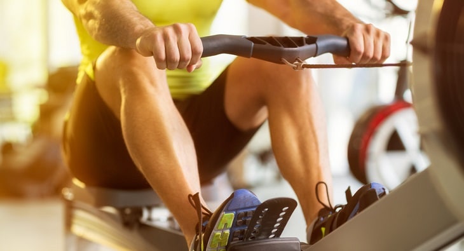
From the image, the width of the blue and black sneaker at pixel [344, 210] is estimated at 0.3 feet.
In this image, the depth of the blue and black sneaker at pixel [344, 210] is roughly 7.0 feet.
